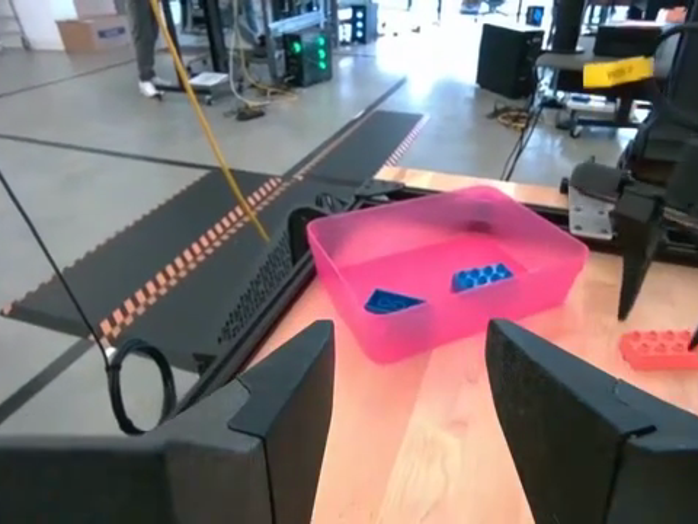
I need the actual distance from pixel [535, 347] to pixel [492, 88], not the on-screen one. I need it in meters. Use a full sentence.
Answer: From pixel [535, 347] to pixel [492, 88] it is 4.561 m.
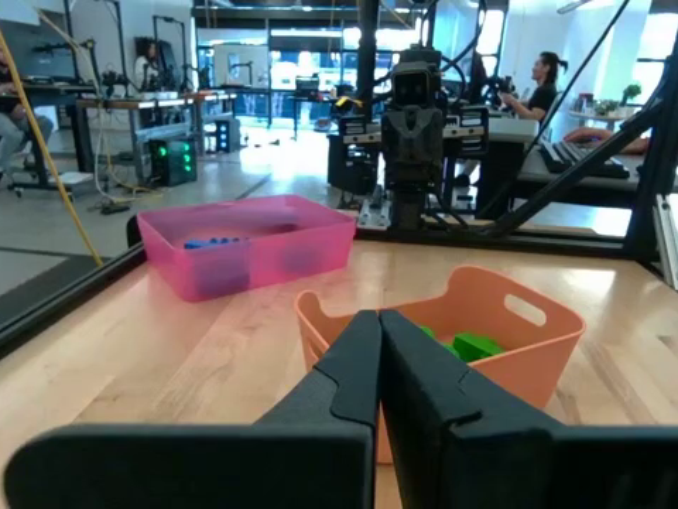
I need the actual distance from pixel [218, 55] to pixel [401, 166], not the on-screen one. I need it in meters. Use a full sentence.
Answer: From pixel [218, 55] to pixel [401, 166] it is 4.337 m.
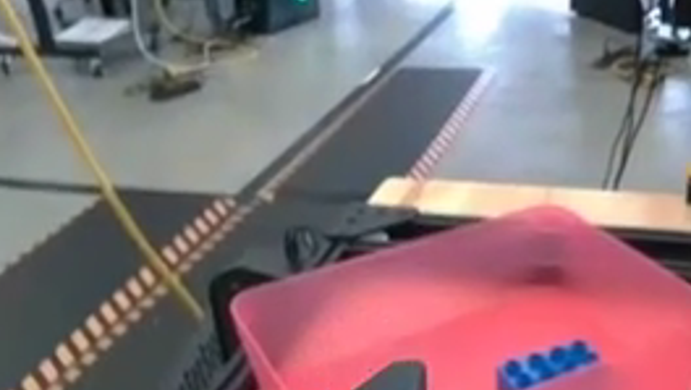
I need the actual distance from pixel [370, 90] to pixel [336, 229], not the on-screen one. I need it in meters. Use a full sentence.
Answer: From pixel [370, 90] to pixel [336, 229] it is 3.142 m.
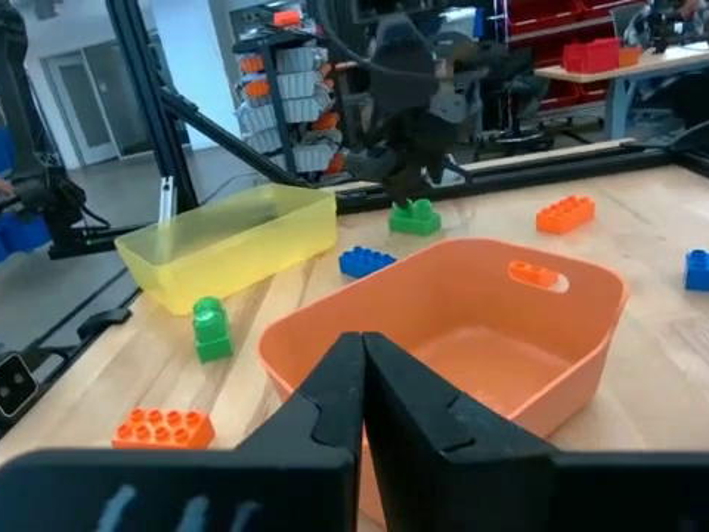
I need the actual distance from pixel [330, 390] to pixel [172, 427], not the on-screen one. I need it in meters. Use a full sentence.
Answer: From pixel [330, 390] to pixel [172, 427] it is 0.295 m.
